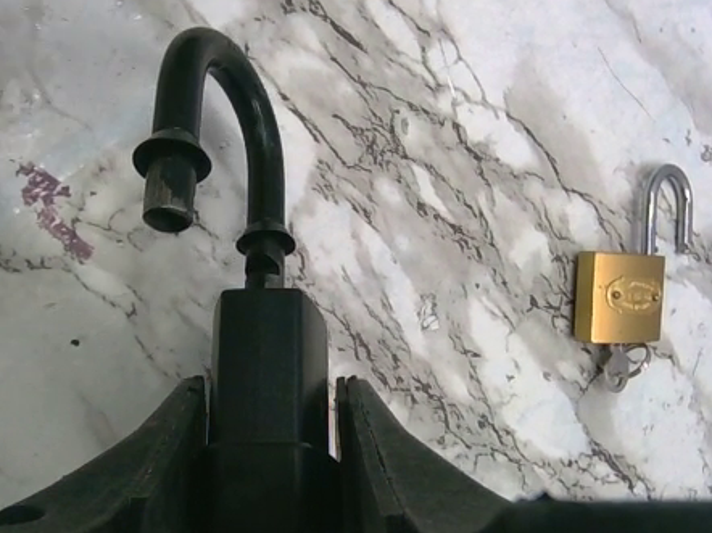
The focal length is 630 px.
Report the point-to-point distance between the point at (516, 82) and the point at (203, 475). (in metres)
0.163 m.
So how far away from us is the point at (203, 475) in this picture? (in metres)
0.109 m.
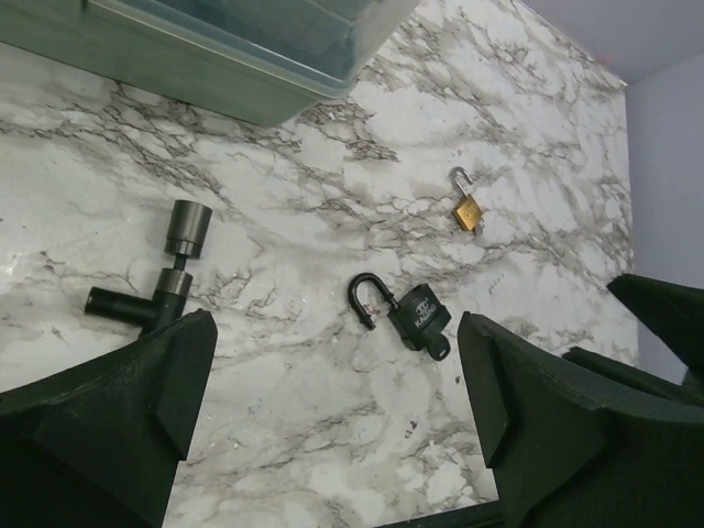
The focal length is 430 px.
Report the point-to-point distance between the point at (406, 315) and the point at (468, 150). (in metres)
0.247 m.
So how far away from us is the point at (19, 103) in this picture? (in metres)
0.291 m.
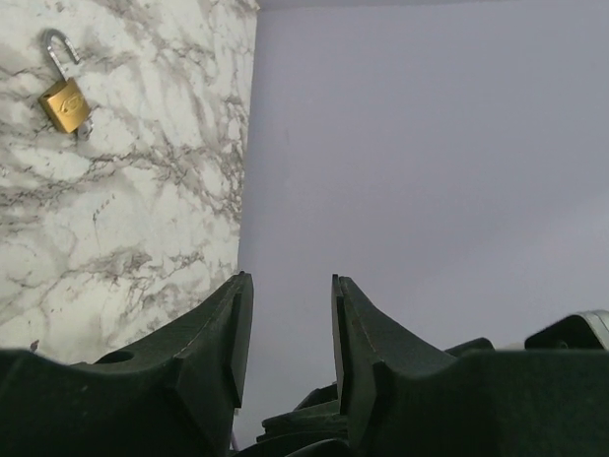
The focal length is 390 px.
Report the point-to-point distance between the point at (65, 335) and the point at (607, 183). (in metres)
0.821 m.
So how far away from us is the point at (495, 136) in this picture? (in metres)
0.705 m.
